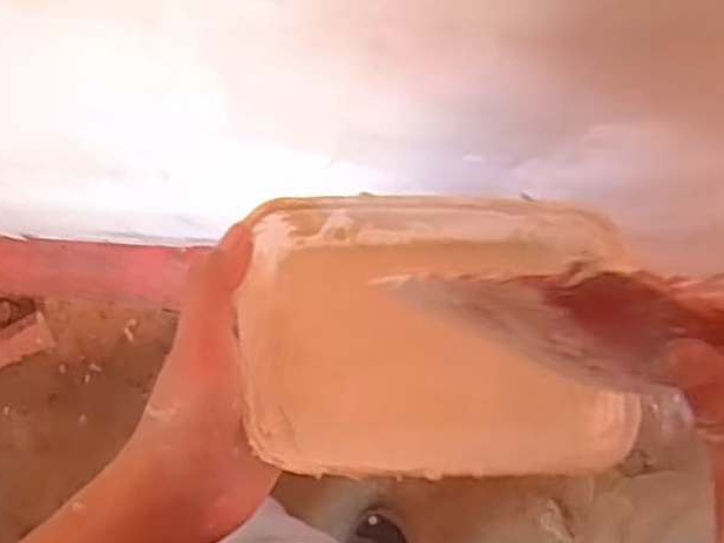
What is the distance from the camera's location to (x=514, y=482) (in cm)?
139.3

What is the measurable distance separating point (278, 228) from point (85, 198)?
22.33 inches

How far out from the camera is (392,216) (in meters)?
0.376

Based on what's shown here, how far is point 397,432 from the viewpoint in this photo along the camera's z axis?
39.1cm

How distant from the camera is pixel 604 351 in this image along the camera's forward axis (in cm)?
29.9

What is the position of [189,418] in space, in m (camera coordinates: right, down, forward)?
(-0.072, 0.061, 0.338)

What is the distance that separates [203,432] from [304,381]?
0.242 ft

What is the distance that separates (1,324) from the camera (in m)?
1.455

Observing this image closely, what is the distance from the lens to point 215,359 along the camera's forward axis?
342 millimetres

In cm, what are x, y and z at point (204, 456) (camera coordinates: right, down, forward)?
(-6.6, 7.8, 34.3)

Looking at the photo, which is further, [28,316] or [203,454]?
[28,316]

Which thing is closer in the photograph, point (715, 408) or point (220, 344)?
point (715, 408)

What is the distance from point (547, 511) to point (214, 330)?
3.863 feet

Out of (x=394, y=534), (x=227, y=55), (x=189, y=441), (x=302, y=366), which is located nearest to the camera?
(x=189, y=441)

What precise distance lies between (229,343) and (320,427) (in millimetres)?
69

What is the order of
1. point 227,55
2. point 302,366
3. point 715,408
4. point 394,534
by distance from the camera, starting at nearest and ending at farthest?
point 715,408
point 302,366
point 227,55
point 394,534

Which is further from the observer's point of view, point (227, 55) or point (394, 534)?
point (394, 534)

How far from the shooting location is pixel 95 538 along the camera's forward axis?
0.339 m

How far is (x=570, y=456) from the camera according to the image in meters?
0.363

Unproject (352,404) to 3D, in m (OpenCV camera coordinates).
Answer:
(-0.005, 0.064, 0.399)

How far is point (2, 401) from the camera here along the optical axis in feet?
4.829

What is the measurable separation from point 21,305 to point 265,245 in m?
1.217

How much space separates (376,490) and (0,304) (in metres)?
0.743
